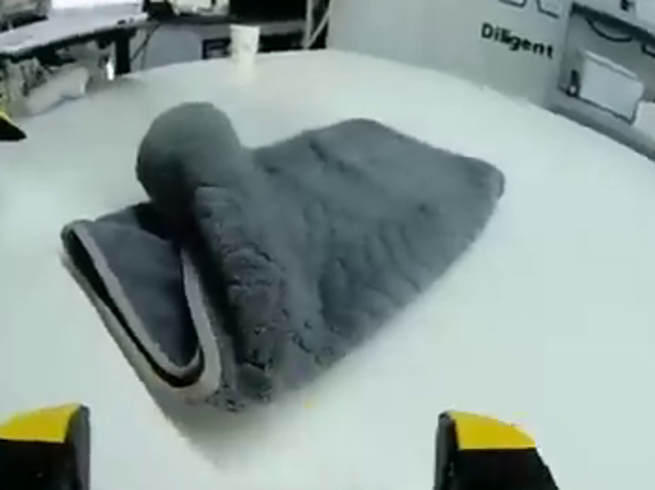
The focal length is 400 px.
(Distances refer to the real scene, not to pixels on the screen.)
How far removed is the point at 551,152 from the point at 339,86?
41.0cm

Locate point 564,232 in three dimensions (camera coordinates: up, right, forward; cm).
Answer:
(1.0, 24.0, 34.7)

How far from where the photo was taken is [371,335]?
0.699 ft

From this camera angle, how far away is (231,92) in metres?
0.612

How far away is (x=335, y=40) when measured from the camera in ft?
9.172

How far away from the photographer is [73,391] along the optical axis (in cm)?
15.0

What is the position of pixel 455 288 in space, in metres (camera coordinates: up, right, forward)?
(-0.029, 0.087, 0.257)

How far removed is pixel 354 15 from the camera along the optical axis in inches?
103.69

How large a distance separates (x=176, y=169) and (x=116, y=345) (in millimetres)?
102

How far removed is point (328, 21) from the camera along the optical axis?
2760 millimetres

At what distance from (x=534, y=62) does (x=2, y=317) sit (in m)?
2.729

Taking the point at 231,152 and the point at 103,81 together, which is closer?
the point at 231,152

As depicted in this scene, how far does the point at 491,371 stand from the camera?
20.1cm

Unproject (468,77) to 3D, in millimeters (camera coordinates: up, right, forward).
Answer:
(1095, 997, 2395)

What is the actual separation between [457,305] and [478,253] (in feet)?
0.232

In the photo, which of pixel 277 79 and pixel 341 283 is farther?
pixel 277 79

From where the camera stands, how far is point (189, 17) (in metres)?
2.379

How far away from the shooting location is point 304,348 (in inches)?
6.71

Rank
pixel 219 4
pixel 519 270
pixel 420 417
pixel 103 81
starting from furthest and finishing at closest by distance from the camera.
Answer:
pixel 219 4, pixel 103 81, pixel 519 270, pixel 420 417

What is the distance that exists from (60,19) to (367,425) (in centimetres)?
85.2

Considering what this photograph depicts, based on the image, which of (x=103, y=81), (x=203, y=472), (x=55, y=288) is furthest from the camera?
(x=103, y=81)

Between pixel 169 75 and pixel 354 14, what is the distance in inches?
95.62

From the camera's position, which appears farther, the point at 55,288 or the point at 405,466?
the point at 55,288
